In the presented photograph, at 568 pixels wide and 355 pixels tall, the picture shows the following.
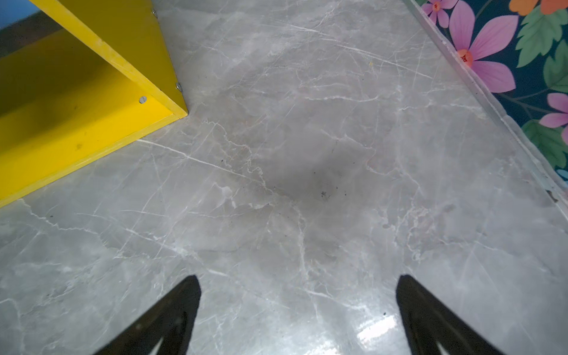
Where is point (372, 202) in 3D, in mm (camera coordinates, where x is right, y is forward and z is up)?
(92, 201, -24)

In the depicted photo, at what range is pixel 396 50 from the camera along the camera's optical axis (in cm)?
23.1

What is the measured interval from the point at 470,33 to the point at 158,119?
0.414 metres

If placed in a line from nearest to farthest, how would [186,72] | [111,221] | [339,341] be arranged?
1. [339,341]
2. [111,221]
3. [186,72]

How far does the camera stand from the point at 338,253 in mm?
197

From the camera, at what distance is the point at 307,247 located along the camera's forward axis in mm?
203

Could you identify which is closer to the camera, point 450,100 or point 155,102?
point 450,100

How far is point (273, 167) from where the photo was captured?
225mm

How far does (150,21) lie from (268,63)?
159 millimetres

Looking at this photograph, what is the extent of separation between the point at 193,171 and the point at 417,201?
0.246 m

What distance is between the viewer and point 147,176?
24.8 centimetres

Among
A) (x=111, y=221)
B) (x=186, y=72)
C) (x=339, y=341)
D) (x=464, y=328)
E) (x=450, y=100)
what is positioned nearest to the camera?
(x=464, y=328)

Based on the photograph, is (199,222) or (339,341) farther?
(199,222)

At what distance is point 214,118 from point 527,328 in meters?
0.359

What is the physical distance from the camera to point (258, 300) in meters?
0.201

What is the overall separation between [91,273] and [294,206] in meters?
0.230

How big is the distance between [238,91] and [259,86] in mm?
27

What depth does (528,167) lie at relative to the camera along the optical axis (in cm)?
18.3

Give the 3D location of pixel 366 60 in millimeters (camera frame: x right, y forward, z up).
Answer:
(101, 234, 135)

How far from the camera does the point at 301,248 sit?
0.669ft

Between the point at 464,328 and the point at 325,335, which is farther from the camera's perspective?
the point at 325,335

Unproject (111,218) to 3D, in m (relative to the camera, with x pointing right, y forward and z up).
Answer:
(-0.195, 0.244, -0.043)

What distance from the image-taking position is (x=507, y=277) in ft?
0.556
